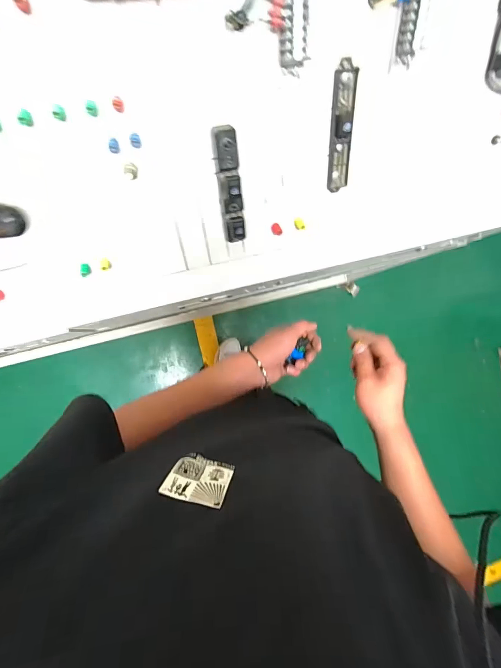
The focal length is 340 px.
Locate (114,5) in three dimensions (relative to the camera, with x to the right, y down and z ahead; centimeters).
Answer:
(-12.3, -29.7, 30.4)

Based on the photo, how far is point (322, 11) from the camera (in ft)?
1.144

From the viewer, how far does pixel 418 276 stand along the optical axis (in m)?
1.554

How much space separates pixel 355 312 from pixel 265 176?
1.279m

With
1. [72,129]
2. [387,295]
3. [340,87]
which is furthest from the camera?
[387,295]

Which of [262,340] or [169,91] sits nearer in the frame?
[169,91]

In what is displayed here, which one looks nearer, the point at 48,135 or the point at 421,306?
the point at 48,135

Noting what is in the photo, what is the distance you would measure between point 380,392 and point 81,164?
0.463 m

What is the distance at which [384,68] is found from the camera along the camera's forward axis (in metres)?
0.397

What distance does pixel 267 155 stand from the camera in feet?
1.399

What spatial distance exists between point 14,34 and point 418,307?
1.659 metres

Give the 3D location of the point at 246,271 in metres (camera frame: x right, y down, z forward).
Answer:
(-0.007, -0.099, 0.532)

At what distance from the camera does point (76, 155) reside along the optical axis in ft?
1.224

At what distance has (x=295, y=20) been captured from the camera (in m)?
0.326

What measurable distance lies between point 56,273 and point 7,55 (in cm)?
23.5

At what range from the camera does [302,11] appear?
12.74 inches

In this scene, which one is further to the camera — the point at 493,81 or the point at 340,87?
the point at 493,81

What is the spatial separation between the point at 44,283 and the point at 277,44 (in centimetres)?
40.9

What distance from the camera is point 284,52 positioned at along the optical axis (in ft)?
1.141

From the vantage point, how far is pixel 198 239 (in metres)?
0.478

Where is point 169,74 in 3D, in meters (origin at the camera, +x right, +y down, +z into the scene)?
(-0.085, -0.269, 0.350)

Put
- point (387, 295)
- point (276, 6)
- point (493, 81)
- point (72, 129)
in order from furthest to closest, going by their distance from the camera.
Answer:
1. point (387, 295)
2. point (493, 81)
3. point (72, 129)
4. point (276, 6)

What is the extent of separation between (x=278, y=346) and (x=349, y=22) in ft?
1.258
